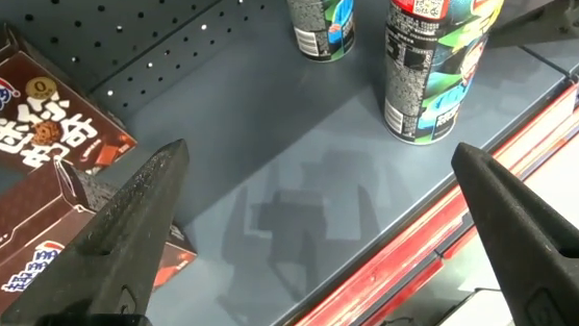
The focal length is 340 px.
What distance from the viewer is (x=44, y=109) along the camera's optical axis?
29.1 cm

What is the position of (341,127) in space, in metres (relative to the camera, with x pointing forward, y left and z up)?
(0.343, -0.052, 0.035)

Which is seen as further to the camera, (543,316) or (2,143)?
(2,143)

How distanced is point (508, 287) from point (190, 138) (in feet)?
1.092

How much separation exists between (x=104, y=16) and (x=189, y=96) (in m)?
0.113

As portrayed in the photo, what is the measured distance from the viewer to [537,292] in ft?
0.263

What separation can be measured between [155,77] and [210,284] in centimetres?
23.9

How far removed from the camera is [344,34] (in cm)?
35.5

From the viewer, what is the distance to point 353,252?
29.0cm

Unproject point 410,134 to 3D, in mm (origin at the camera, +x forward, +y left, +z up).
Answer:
(311, -112, 26)

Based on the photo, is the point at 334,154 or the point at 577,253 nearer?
the point at 577,253

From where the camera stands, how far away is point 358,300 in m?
0.299

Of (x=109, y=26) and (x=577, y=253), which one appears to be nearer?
(x=577, y=253)

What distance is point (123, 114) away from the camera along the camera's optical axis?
398 mm

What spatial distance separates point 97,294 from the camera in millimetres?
70

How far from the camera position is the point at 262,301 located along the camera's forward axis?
286 mm

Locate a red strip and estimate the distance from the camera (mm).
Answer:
(427, 230), 304 mm

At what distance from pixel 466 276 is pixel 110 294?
1.142 metres
